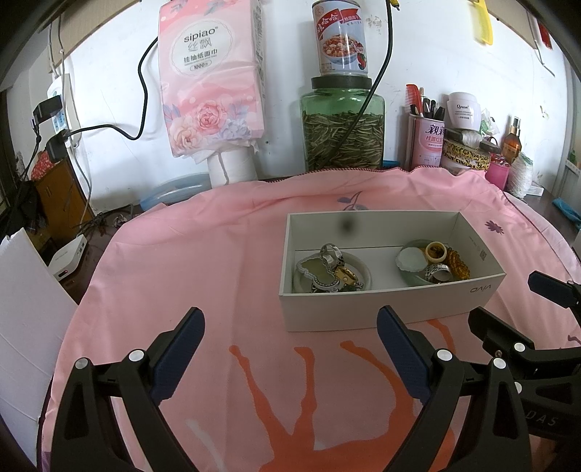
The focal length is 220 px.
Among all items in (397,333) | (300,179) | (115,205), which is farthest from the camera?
(115,205)

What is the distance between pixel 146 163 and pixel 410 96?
1.666ft

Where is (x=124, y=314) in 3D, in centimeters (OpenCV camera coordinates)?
(-17.5, 7.1, 17.9)

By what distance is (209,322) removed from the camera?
173 mm

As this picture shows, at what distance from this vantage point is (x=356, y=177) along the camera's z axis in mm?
264

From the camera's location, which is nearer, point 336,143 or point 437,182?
point 336,143

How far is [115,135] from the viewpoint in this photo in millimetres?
301

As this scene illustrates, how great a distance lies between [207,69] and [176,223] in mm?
205

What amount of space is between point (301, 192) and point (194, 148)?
14.6cm

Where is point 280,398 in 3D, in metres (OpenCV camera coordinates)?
(-0.007, 0.101, 0.124)

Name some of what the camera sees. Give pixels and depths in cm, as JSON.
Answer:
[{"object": "pink tissue pack", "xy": [206, 65], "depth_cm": 18.4}]

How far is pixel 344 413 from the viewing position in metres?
0.111

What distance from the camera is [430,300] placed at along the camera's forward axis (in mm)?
133

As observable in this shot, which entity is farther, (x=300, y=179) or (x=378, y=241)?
(x=300, y=179)

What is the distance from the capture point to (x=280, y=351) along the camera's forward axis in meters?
0.151

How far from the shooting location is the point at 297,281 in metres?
0.184

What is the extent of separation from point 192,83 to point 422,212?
0.298m

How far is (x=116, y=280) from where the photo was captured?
210mm
